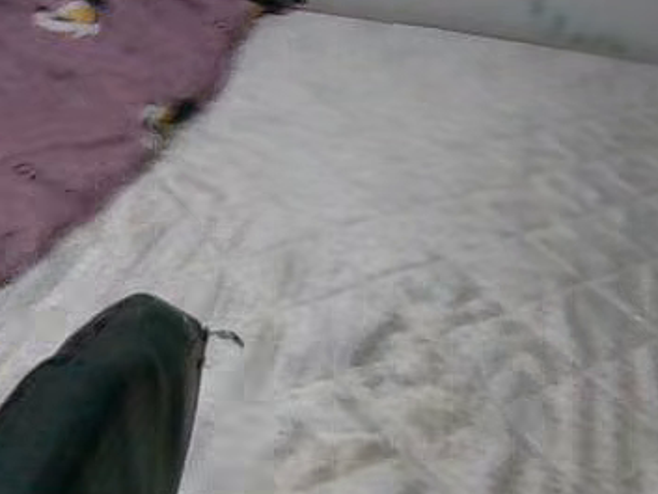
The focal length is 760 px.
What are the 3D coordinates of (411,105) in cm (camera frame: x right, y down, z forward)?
(11.3, -19.1, 105.1)

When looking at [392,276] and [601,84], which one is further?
[601,84]

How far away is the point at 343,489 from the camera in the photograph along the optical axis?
522mm

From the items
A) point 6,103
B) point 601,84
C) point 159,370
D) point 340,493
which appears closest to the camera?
point 159,370

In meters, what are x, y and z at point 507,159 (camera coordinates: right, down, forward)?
(0.221, -0.107, 0.934)

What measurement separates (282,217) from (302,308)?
0.153 metres

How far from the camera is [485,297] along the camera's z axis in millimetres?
707

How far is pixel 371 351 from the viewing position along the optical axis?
2.104ft

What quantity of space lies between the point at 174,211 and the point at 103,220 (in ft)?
0.230

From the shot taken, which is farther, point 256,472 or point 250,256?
point 250,256

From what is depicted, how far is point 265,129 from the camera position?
38.40 inches

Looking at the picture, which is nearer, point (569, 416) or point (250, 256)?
point (569, 416)

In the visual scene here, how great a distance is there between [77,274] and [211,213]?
0.510 ft

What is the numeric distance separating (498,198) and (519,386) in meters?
0.303

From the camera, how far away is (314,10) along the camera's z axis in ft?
4.433

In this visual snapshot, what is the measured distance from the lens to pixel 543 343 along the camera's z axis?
0.653 metres

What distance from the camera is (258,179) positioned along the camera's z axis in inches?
34.29

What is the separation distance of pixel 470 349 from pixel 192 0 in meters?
0.814

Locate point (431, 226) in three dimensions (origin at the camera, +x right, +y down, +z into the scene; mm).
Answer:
(109, -21, 805)

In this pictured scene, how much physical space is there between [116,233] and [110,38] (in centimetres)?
42.9

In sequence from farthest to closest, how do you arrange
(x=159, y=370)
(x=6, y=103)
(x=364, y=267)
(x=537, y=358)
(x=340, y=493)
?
(x=6, y=103) > (x=364, y=267) > (x=537, y=358) > (x=340, y=493) > (x=159, y=370)

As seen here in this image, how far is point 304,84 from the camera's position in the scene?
1.088 m

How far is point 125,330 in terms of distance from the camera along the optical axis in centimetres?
8.4
